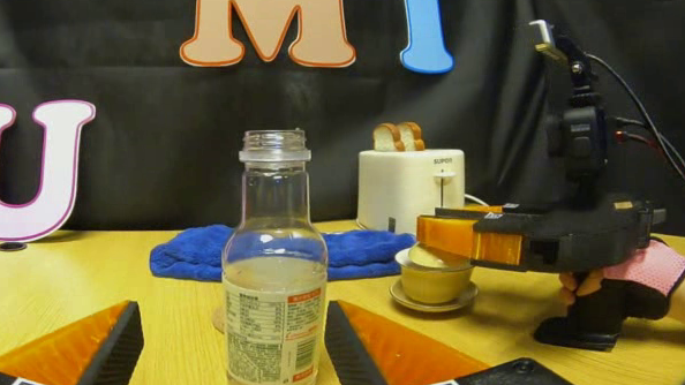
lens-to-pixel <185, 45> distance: 56.6 centimeters
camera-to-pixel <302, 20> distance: 63.6 centimeters
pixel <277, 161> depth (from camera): 19.1 centimeters
